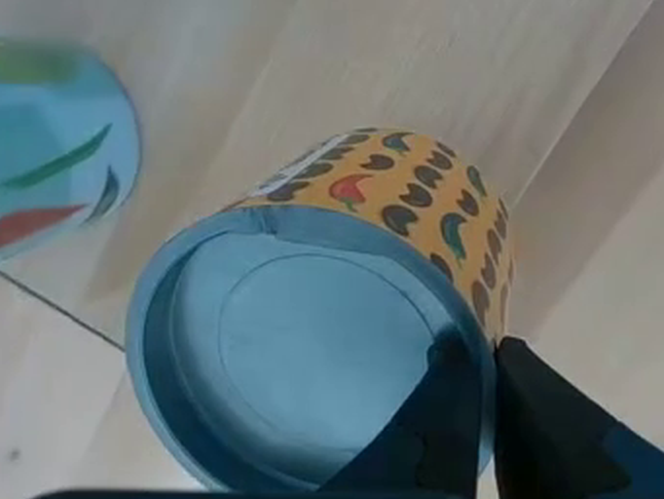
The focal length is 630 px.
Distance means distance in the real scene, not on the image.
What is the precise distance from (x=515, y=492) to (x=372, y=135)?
81 mm

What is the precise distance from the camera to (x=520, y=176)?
0.188 m

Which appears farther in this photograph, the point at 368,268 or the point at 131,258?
the point at 131,258

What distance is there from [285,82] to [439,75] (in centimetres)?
4.8

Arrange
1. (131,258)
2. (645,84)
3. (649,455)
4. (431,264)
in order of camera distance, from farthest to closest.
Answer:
(131,258), (645,84), (431,264), (649,455)

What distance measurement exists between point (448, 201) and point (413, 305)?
0.068 ft

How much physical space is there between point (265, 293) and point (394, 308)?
0.024m

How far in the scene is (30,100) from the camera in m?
0.179

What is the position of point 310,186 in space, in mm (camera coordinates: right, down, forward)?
(-3, -10, 106)

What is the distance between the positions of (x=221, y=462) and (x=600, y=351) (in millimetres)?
173

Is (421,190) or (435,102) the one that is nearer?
(421,190)

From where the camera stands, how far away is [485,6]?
17.7 cm

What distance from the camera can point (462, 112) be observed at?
0.187 meters

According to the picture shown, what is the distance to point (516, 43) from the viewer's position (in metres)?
0.177

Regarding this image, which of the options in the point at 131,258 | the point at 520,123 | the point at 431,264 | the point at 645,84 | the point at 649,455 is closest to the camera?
the point at 649,455

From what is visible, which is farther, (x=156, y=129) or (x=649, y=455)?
(x=156, y=129)

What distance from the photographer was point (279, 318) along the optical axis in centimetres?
12.0

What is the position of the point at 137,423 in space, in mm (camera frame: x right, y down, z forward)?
(-91, 83, 314)

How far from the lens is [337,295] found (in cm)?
11.5

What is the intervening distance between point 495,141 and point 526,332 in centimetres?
9.3

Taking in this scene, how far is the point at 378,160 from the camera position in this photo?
0.120 m

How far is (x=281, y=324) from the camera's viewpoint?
0.120 m

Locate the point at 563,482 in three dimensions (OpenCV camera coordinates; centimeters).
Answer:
(2.3, 2.4, 6.1)
